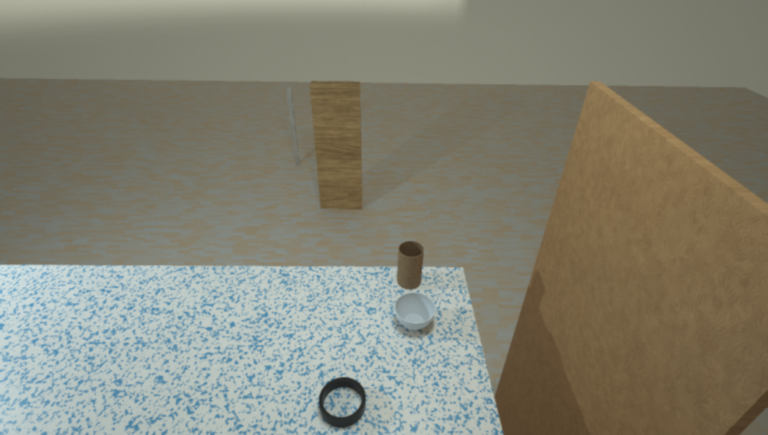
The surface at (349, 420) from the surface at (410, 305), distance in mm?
317
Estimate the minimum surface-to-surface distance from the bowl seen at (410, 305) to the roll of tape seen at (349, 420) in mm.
168
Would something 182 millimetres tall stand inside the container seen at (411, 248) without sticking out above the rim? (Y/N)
N
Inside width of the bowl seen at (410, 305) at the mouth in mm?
92
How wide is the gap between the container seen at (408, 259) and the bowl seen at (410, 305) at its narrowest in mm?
58
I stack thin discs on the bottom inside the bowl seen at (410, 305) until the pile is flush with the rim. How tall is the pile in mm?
49
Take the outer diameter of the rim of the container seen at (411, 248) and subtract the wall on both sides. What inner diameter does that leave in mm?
62
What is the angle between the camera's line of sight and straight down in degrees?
54
